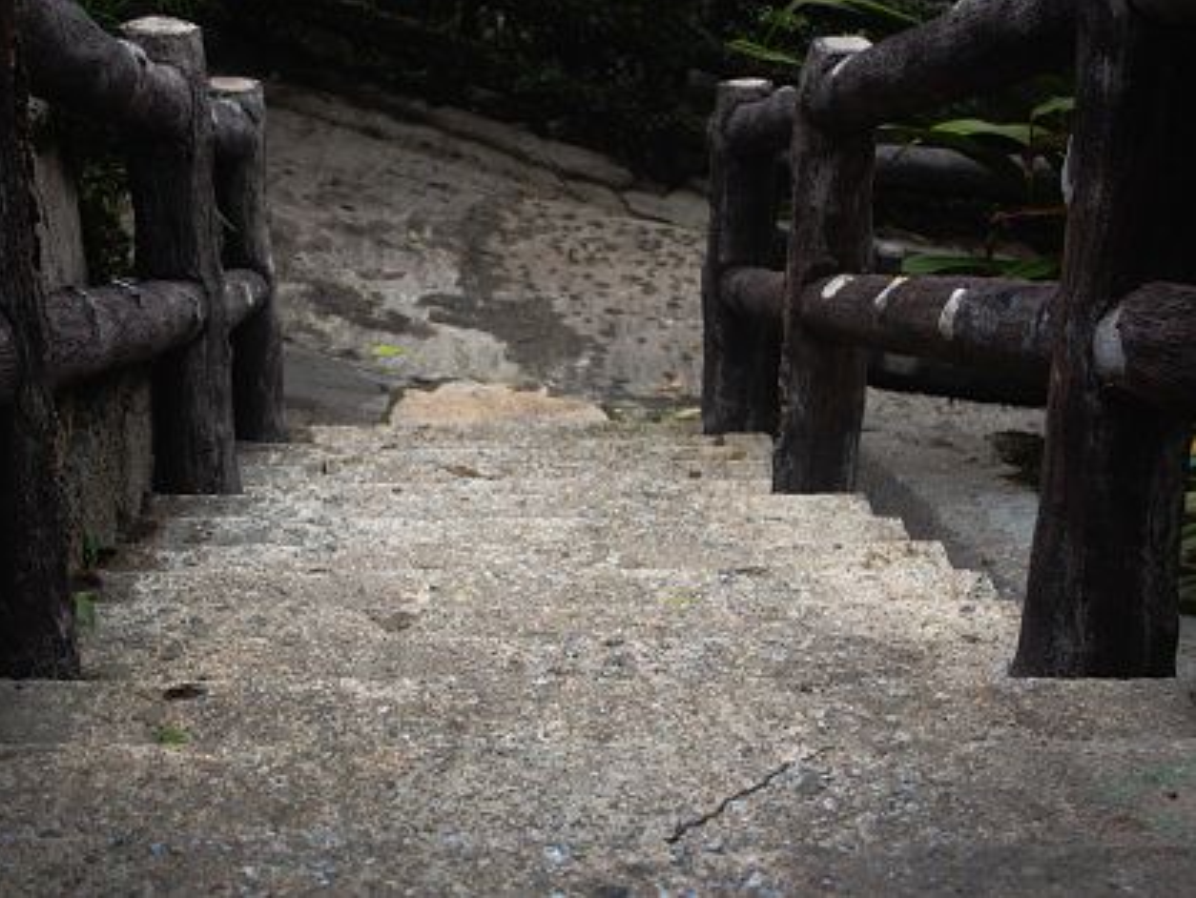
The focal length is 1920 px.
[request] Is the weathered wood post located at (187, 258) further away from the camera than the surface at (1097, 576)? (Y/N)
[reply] Y
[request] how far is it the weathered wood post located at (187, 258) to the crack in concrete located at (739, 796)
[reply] roughly 1.74 m
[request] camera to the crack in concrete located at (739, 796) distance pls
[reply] roughly 2.24 m
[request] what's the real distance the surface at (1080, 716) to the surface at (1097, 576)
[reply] roughly 0.23 m
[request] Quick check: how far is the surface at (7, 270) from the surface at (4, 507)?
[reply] roughly 0.31 m
